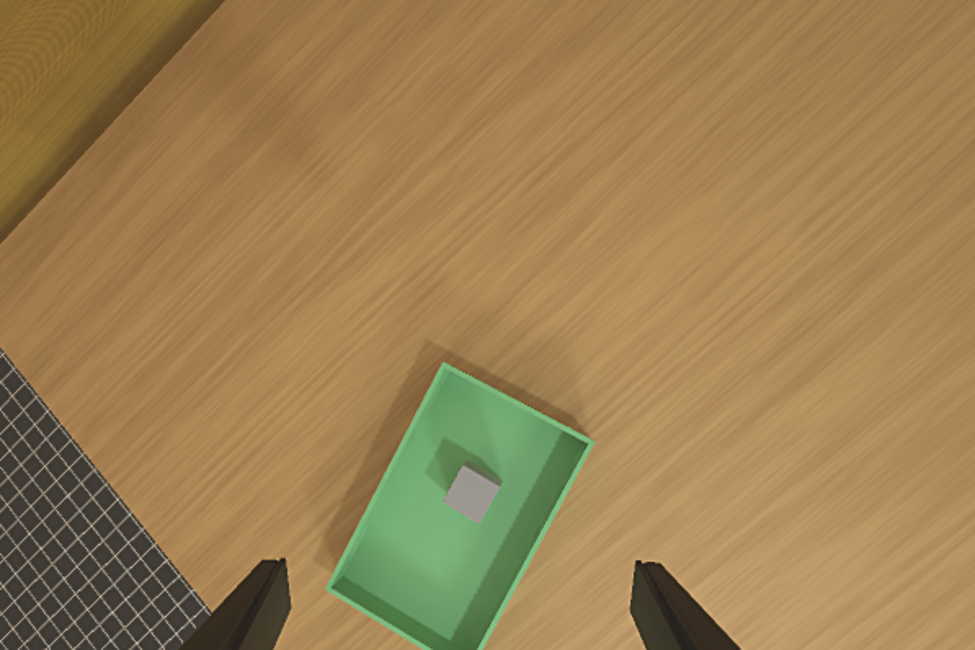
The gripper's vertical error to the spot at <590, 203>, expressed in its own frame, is 4.4 inches up.
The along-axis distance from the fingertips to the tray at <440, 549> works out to 9.9 inches.
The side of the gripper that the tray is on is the left.
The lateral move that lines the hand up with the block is 0.4 inches to the right.
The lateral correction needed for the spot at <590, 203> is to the right.
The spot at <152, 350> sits 17.3 inches from the gripper's fingertips.
